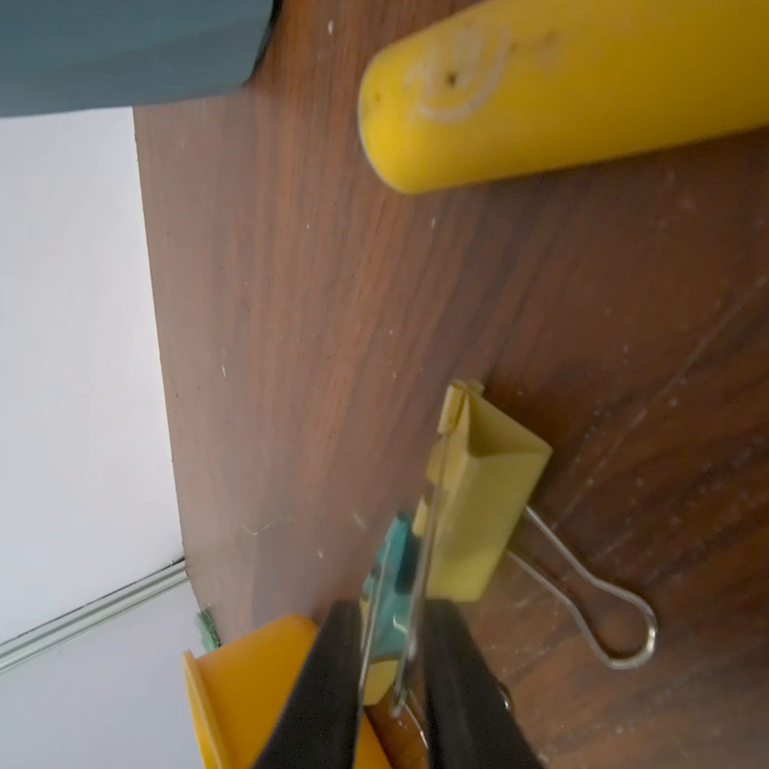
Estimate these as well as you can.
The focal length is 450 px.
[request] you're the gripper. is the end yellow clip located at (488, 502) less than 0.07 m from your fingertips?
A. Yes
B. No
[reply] A
